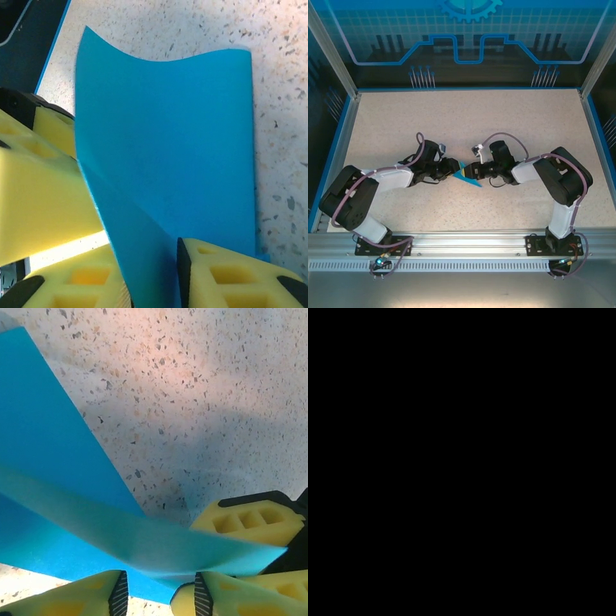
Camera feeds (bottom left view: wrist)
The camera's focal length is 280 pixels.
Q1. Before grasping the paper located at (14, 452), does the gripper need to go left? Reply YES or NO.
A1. YES

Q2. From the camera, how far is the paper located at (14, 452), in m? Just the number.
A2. 0.096

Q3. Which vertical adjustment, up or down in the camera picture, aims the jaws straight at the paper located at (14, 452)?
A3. up

